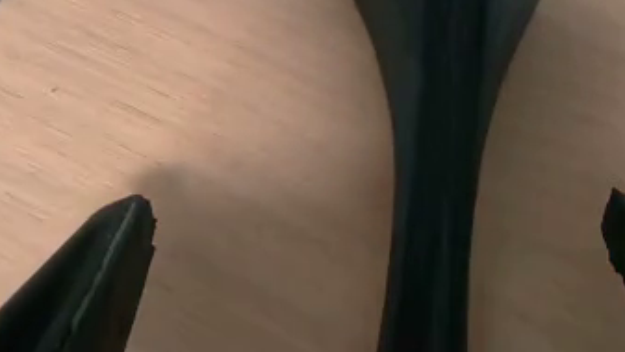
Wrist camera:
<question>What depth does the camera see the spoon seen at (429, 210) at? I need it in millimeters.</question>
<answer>133 mm</answer>
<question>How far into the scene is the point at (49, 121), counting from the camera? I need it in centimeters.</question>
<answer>16.3 cm</answer>
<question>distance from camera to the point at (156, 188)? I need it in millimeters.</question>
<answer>156 mm</answer>
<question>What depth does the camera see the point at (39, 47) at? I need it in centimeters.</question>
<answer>16.8 cm</answer>
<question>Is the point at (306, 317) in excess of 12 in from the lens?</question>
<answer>no</answer>
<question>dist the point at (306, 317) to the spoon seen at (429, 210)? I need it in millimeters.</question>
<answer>40 mm</answer>
